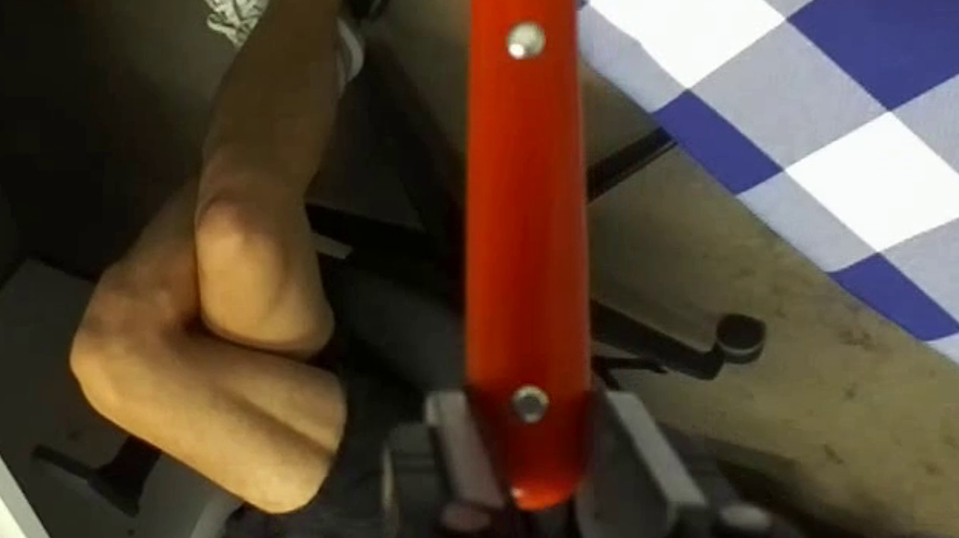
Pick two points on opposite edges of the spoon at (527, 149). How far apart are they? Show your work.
Physical size ~ 1.7 cm
Endpoints: (467, 151), (584, 149)
Apparent size = sqrt((584 - 467)**2 + (151 - 149)**2) = 117 px
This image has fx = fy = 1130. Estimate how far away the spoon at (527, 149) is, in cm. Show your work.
Depth = focal length * physical size / apparent size = 1130 * 1.7 / 117 = 16.4 cm
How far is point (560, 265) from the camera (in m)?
0.164
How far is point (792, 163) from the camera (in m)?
0.374
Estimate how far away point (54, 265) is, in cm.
264.4
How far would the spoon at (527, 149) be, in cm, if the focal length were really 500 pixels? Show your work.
Depth = focal length * physical size / apparent size = 500 * 1.7 / 117 = 7.3 cm
